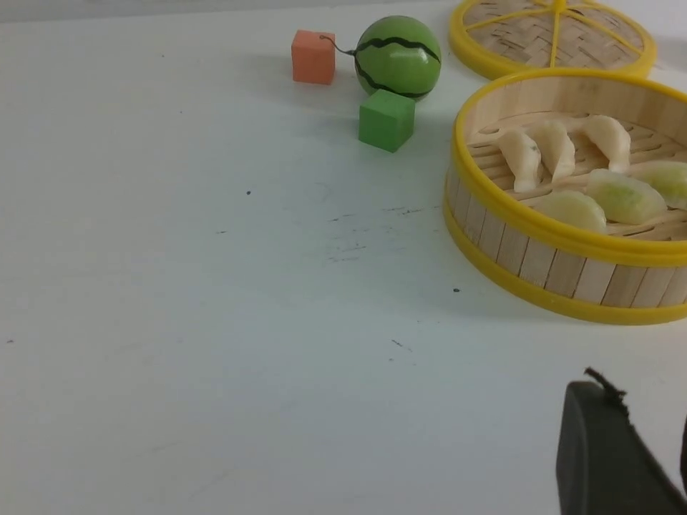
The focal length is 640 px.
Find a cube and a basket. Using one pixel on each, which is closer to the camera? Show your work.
Cube: pixel (386, 109), depth: about 52.5 cm
Basket: pixel (640, 274), depth: about 38.4 cm
Compare the depths: 38.4 < 52.5
Answer: basket
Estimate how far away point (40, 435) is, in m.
0.332
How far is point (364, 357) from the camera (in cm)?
38.2
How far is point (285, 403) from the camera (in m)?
0.355
